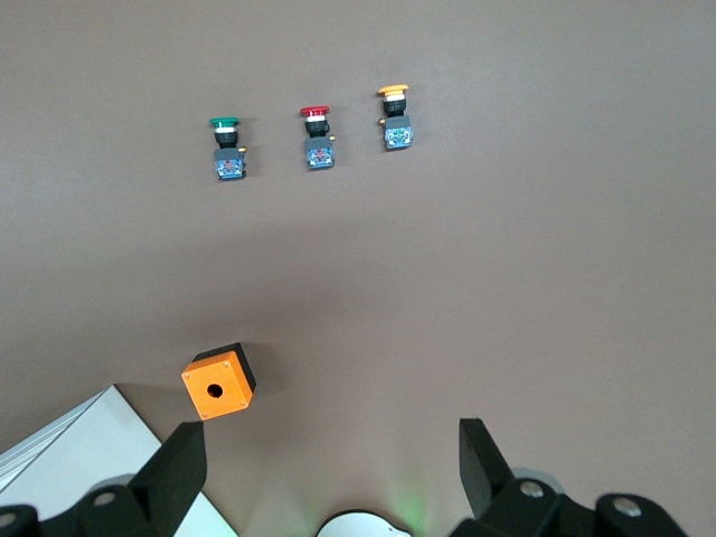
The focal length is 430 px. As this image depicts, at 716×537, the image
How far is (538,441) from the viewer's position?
70.9 cm

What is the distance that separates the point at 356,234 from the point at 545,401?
0.406m

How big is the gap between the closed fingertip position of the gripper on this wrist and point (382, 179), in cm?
47.6

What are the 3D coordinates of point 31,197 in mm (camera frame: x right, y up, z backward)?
(-456, 101, -595)

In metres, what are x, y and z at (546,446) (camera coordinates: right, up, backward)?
(0.308, -0.293, -0.712)

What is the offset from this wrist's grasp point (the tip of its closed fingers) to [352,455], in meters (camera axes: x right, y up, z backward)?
(-0.002, -0.245, -0.545)

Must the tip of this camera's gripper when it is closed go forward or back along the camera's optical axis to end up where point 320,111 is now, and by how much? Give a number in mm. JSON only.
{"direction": "forward", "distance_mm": 386}

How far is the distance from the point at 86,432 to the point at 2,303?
24.2 centimetres

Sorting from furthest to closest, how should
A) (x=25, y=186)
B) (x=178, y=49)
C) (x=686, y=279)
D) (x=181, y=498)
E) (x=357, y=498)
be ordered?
1. (x=357, y=498)
2. (x=686, y=279)
3. (x=25, y=186)
4. (x=178, y=49)
5. (x=181, y=498)

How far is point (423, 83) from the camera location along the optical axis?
569mm

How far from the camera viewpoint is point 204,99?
0.570 m

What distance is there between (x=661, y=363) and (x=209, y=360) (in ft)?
2.279

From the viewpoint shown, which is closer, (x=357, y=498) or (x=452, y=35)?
(x=452, y=35)

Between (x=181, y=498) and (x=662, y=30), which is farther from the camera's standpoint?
(x=662, y=30)

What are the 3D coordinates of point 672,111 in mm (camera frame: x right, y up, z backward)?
(425, 217, -584)

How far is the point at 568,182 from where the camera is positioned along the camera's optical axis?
60.5cm

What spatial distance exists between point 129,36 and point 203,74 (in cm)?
10.1

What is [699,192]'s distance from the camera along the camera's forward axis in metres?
0.611

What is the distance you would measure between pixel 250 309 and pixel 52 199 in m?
0.312

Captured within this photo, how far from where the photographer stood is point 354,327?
0.653 metres

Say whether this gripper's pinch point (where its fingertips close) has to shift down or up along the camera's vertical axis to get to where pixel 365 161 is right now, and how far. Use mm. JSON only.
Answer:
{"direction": "up", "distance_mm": 209}

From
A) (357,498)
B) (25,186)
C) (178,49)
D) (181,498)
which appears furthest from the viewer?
(357,498)

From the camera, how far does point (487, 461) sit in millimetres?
119

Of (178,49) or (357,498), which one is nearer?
(178,49)

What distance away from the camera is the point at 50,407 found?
0.675 metres

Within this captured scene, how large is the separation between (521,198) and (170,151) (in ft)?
1.609

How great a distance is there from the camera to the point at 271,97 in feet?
1.872
